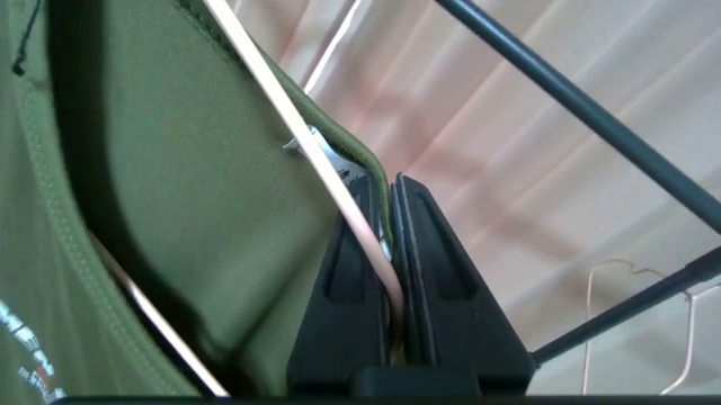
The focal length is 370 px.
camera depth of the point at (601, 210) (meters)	0.565
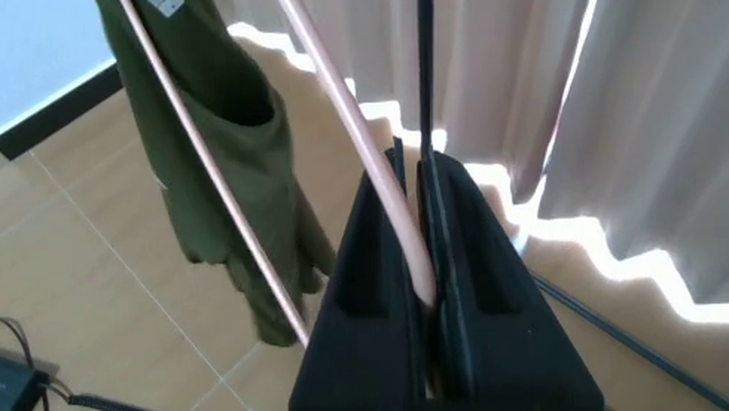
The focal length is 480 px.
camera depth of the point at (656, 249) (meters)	0.958
